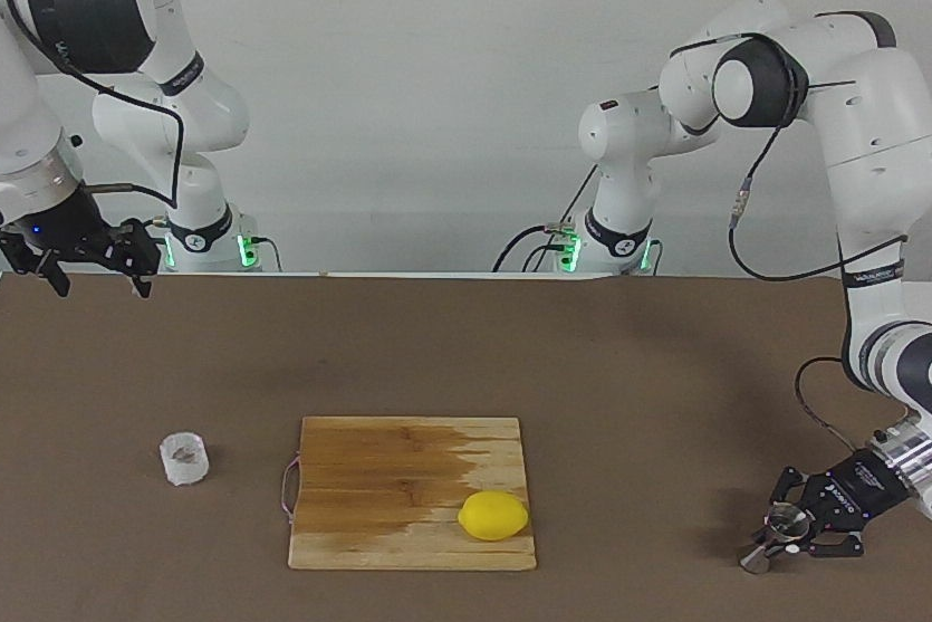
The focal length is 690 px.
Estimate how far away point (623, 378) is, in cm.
110.8
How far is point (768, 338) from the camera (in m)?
1.163
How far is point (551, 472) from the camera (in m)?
1.006
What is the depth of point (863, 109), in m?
0.737
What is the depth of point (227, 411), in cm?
106.3
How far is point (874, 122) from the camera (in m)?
0.731
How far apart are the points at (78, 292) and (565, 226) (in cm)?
95.8
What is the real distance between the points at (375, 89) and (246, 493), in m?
1.097
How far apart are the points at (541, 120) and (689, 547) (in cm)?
117.4
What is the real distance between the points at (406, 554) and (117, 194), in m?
0.552
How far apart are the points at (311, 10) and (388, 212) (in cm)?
57.2
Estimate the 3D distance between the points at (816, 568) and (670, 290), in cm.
52.0
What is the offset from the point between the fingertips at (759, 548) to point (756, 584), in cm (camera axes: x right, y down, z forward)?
0.2, 5.0, 1.2
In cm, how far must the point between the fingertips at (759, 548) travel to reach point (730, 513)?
8.0
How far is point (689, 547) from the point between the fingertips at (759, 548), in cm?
8.5
